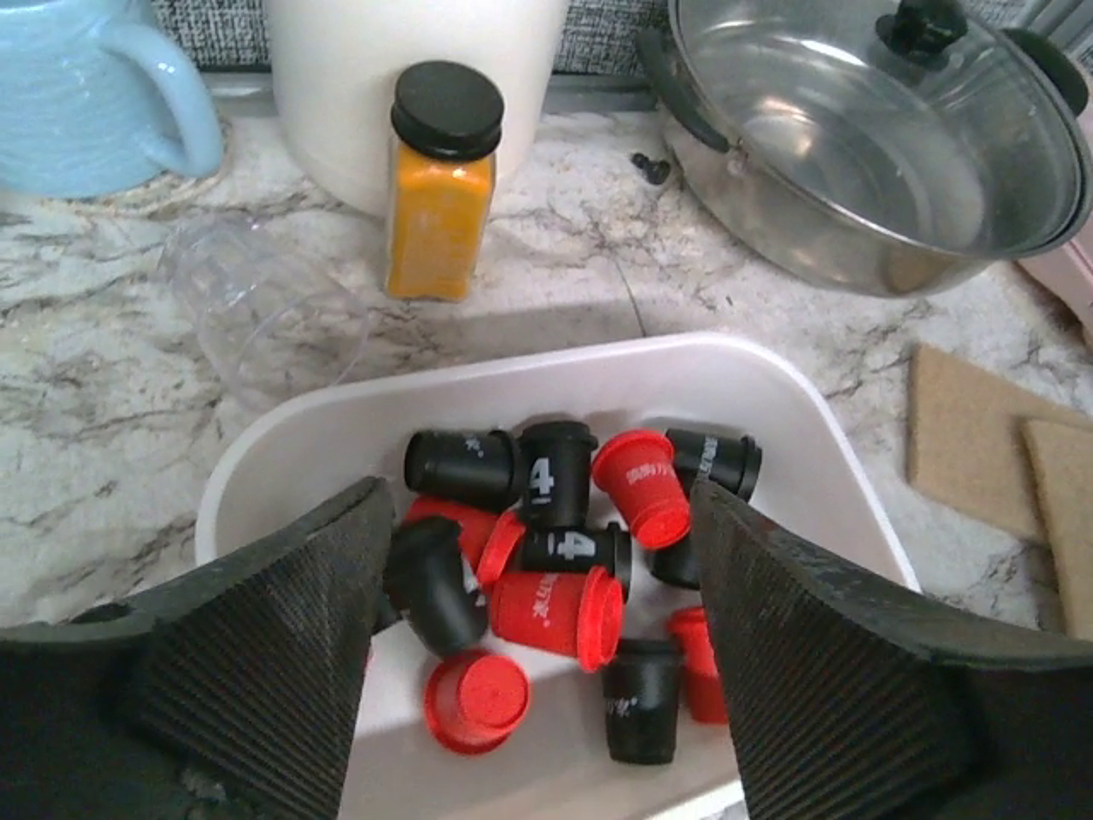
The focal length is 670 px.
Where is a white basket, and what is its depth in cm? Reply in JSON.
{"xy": [711, 383], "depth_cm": 30.5}
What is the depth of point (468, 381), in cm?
25.0
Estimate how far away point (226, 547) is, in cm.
20.8
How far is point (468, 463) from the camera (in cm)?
26.2
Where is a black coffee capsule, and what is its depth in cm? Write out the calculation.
Position in the image: (431, 581)
Edge pixels: (410, 522), (456, 653)
Size in the image = sqrt((456 - 410)^2 + (653 - 522)^2) = 139 px
True size: about 4.6 cm
Depth = focal length * true size / size in the image = 670 * 4.6 / 139 = 22.2 cm
